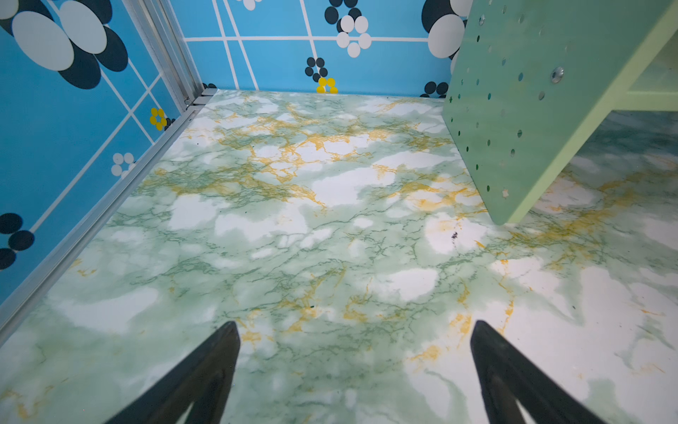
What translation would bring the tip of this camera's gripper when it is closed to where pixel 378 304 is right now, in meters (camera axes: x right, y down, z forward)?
(0.019, 0.024, 0.084)

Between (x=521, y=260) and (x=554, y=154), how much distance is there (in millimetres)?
90

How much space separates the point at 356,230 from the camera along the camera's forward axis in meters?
0.22

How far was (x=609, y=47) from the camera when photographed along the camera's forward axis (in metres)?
0.13

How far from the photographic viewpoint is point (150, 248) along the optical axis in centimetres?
20.1

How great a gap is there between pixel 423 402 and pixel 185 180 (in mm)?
281

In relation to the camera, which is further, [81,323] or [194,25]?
[194,25]

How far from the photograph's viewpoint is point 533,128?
0.18m

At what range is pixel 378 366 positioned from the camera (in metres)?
0.15

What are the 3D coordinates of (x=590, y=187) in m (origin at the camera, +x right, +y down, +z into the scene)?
(0.264, -0.008, 0.266)

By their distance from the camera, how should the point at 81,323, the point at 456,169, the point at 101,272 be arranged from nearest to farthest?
the point at 81,323 → the point at 101,272 → the point at 456,169

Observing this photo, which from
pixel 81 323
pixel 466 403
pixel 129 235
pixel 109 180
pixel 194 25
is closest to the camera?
pixel 466 403

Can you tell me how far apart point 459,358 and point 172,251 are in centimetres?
23.4

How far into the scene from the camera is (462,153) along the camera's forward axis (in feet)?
0.96

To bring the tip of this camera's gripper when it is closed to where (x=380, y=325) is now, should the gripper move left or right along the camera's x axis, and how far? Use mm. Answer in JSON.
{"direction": "right", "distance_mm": 20}

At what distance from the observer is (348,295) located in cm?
18.1

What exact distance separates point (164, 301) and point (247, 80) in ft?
1.19

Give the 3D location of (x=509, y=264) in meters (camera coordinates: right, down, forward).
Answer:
(0.132, 0.054, 0.203)

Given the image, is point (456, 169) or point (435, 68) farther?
point (435, 68)

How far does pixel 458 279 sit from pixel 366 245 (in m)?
0.08

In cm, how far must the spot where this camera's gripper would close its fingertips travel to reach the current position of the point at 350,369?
7.8

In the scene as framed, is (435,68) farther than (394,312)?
Yes

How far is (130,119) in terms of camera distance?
32.6 centimetres

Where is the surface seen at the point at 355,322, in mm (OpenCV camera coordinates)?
(1, 84, 169)

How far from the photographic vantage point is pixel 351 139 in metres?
0.31

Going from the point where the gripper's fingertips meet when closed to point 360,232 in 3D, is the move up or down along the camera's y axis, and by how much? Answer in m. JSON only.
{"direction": "up", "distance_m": 0.020}

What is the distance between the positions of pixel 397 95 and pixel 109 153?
42.9 cm
